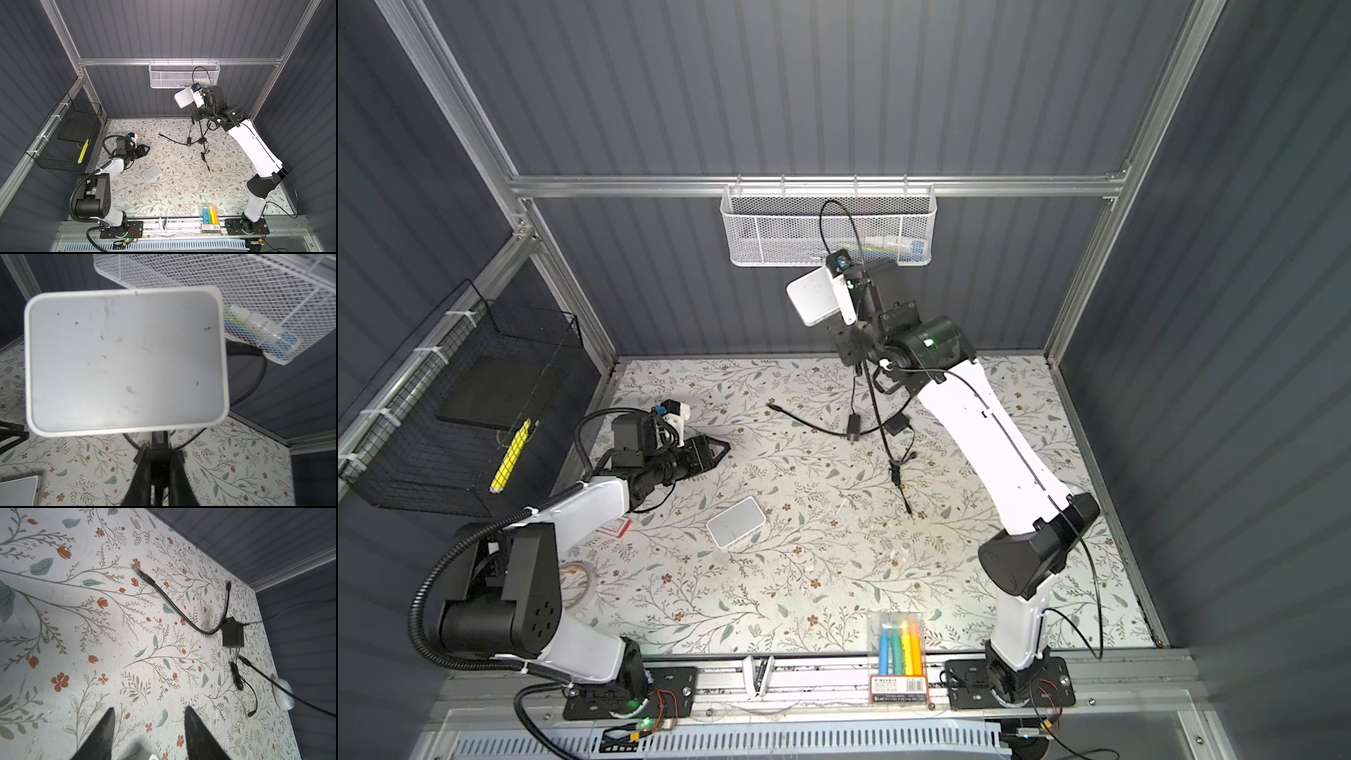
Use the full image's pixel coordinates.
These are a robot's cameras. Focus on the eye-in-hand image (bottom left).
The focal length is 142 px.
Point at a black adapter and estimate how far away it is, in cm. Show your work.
Location: (233, 634)
Edges: (231, 617), (233, 647)
Size in pixels = sqrt((233 - 231)^2 + (647 - 617)^2) = 30 px
Actual size ≈ 8.5 cm
Depth = focal length * actual size / size in pixels = 142 * 8.5 / 30 = 40.2 cm
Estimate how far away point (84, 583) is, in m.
0.190
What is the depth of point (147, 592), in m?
0.258
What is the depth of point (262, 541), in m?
0.479
